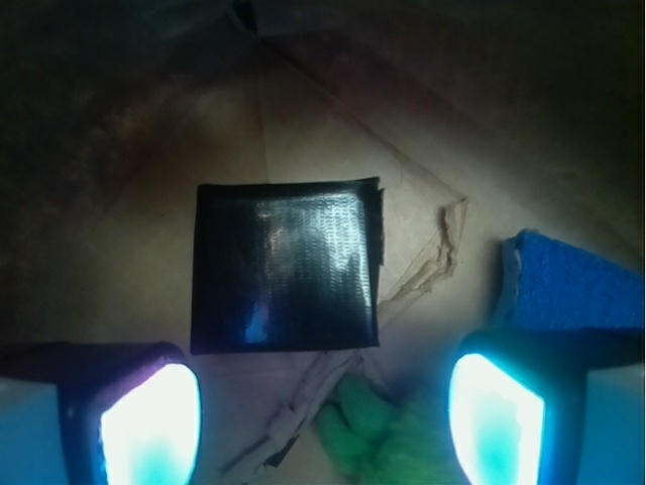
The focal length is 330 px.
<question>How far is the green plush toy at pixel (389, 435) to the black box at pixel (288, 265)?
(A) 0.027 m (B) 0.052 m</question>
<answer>B</answer>
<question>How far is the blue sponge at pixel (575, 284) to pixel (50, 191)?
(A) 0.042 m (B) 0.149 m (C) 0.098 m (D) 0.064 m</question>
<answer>B</answer>
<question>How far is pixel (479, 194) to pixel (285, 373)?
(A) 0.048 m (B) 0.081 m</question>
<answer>B</answer>
